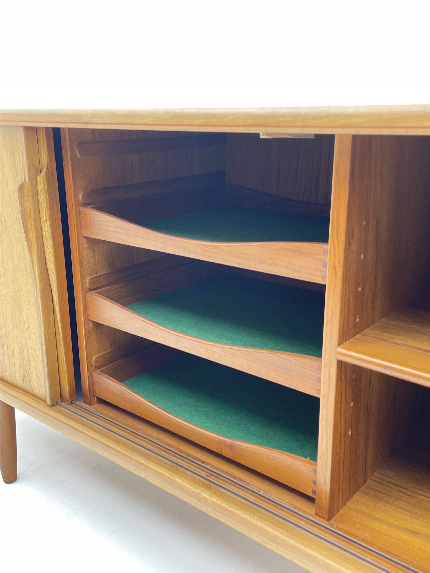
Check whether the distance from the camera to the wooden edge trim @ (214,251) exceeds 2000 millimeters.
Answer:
No
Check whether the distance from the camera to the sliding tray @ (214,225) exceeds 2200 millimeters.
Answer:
No
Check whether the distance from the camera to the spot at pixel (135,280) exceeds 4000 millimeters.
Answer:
No
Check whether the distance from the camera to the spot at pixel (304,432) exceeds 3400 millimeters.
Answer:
No
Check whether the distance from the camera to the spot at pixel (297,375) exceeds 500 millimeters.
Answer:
Yes
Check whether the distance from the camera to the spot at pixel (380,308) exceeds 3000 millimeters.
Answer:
No
